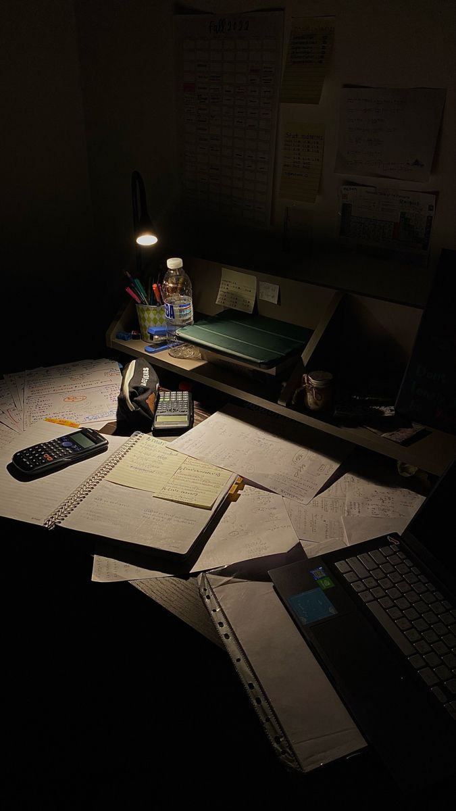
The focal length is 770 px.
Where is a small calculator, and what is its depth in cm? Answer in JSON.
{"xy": [59, 451], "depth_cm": 125.9}
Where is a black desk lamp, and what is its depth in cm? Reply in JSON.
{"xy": [141, 219], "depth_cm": 148.1}
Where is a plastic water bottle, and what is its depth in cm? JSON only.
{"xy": [178, 307], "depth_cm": 144.0}
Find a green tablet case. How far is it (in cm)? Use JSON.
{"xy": [248, 337], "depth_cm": 134.7}
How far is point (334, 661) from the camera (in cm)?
93.1
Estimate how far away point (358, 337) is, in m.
1.328
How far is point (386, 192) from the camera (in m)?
1.265
